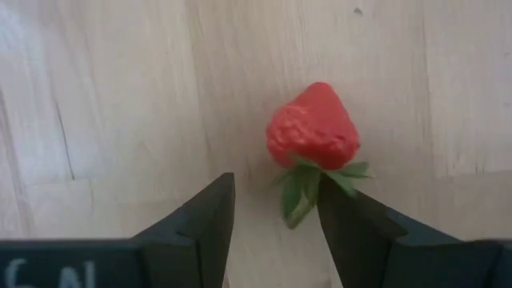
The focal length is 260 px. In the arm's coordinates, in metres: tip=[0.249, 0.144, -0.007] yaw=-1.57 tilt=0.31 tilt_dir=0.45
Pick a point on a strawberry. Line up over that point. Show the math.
Strawberry: at (312, 127)
Going straight down, the gripper lands at: (280, 187)
Gap right in the picture ≈ 0.012 m
Gap up in the picture ≈ 0.025 m
Picture right, in the arm's axes = (cos(yaw), sin(yaw)) = (cos(-1.57), sin(-1.57)) = (0.001, -1.000)
Picture up, in the arm's axes = (-sin(yaw), cos(yaw)) = (1.000, 0.001)
Move = gap right · picture right + gap up · picture up = 0.012 · (0.001, -1.000) + 0.025 · (1.000, 0.001) = (0.025, -0.012) m
Goal = tip + move = (0.249, 0.144) + (0.025, -0.012) = (0.274, 0.132) m
Distance to move = √(0.025² + (-0.012)²) = 0.028 m
Lined up already (within 0.02 m)? 0.028 ≥ 0.02, so no
